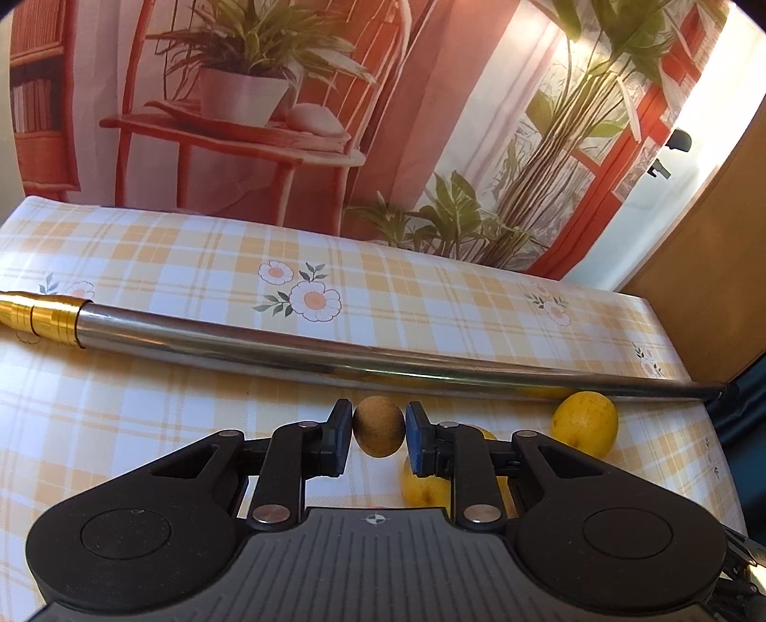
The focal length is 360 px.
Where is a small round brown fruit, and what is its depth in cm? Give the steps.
Position in the image: (378, 419)
Endpoints: (378, 395), (378, 457)
Size in the image = 457 - 395 = 62 px
Physical size ~ 2.5 cm
Distance from the camera = focal length * physical size / size in the image = 360 * 2.5 / 62 = 14.5 cm
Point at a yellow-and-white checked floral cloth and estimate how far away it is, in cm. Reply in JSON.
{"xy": [84, 417], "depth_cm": 14.8}
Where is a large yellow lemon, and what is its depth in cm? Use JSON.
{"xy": [583, 422], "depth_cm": 21.4}
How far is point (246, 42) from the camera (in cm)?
35.9
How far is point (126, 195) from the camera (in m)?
0.520
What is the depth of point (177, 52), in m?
0.347
